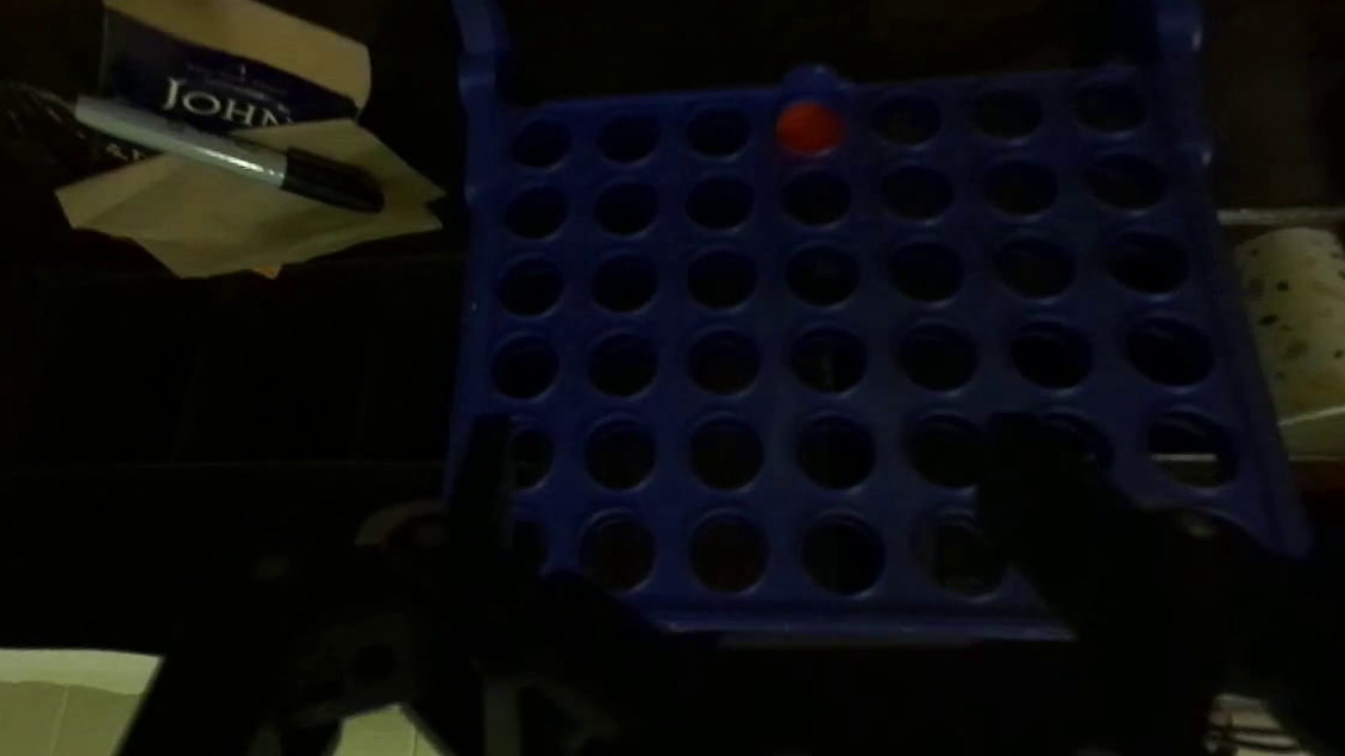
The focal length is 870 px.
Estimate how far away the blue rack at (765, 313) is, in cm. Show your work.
True size ≈ 25.0 cm
Edge pixels: (464, 310), (1226, 261)
Size in the image = √((1226 − 464)² + (310 − 261)²) = 764 px
Depth = focal length × true size / size in the image = 870 × 25.0 / 764 = 28.5 cm
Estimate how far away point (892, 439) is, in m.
0.272
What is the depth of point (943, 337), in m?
0.285
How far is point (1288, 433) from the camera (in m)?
0.438
